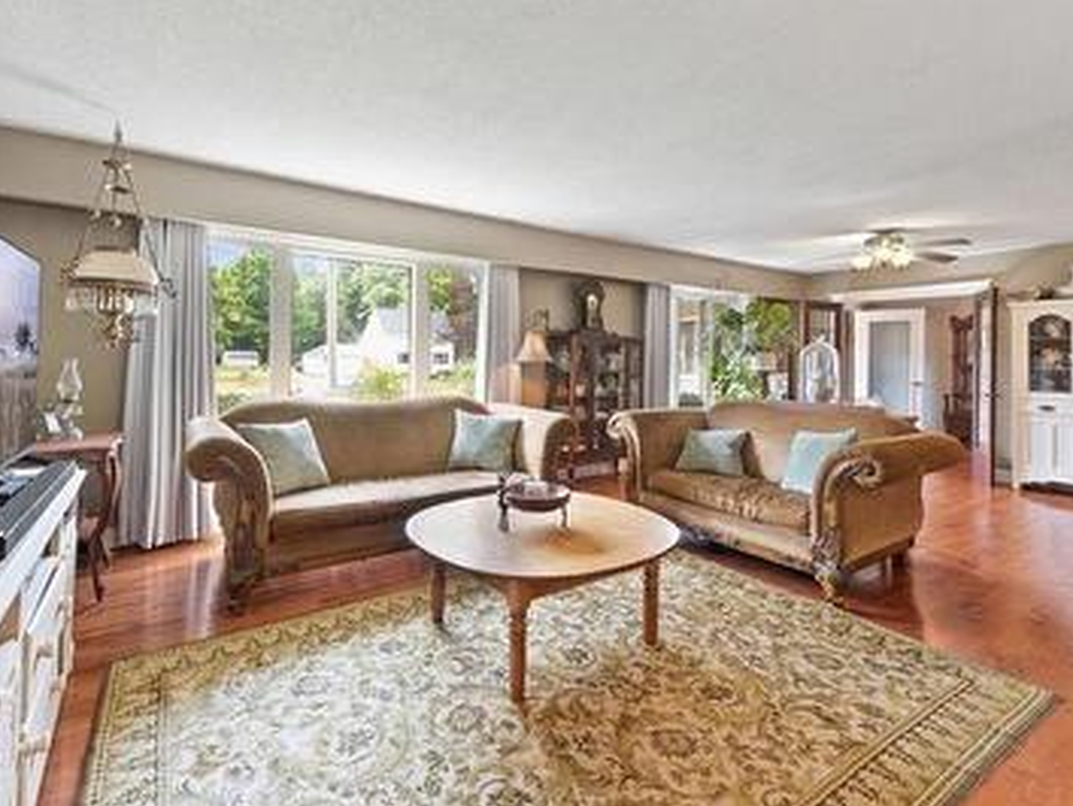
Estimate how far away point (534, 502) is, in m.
2.52
